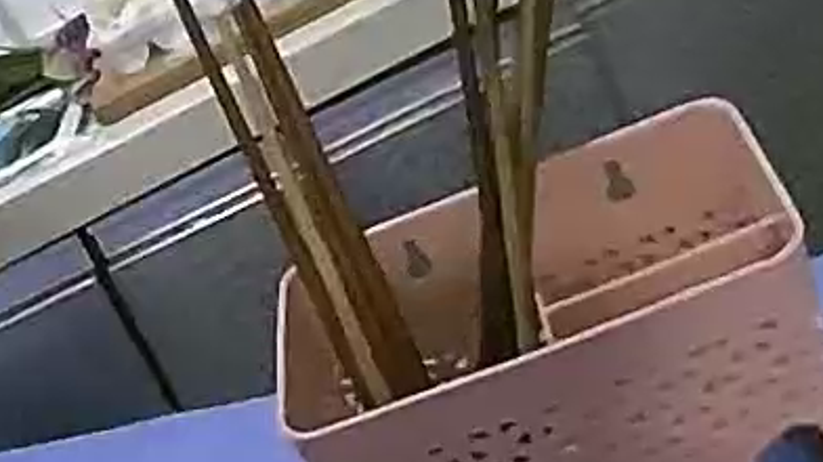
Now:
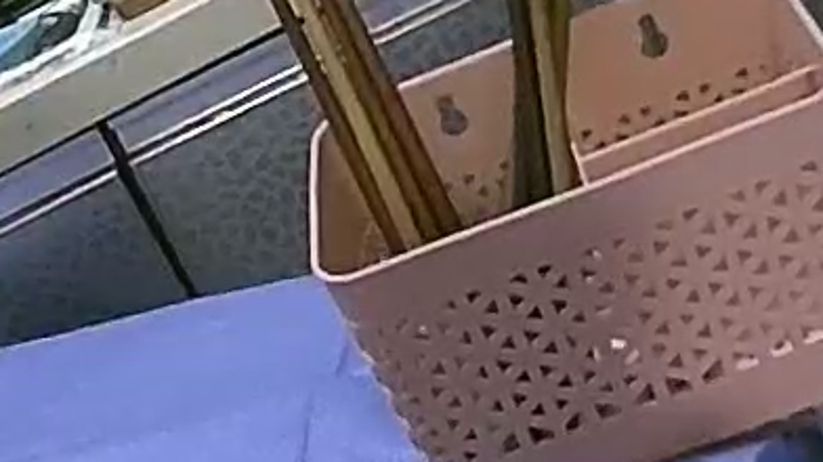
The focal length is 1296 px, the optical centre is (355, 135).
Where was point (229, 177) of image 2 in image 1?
[207, 283]
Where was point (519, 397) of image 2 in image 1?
out of view
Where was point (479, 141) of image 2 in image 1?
[445, 286]
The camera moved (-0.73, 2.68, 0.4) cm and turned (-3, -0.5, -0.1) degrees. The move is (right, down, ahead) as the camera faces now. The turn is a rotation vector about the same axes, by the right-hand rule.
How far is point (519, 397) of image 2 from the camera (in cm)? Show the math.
Match in image 1: out of view, so can't triangulate
Depth ≈ 38.8 cm
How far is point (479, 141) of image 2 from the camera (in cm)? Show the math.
Match in image 1: (445, 286)
Lens distortion: small
Without the rotation = (445, 286) rotated by (3, 0.5, 0.1) degrees = (456, 218)
Parallax in y = 218 − 141 = 77 px
Pixels from centre = 218 − 135 = 83 px
Depth = (focal length × move down − pixels from centre × move ahead) ÷ parallax = (1296 × 2.68 − 83 × 0.4) ÷ 77 = (3473.28 − 33.2) ÷ 77 = 3440.08 ÷ 77 = 44.7 cm
